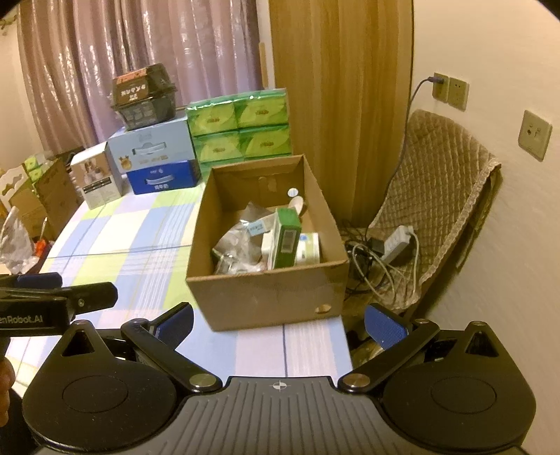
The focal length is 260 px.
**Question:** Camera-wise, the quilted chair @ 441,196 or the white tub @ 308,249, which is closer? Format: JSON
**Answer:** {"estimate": "white tub"}

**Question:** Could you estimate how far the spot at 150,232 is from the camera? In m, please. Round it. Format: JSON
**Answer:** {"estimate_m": 0.63}

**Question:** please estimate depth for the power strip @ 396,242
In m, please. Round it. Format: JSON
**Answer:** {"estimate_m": 0.83}

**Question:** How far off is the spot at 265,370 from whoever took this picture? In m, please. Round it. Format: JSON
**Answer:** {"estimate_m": 0.36}

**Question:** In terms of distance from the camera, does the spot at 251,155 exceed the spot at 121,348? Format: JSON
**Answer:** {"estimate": true}

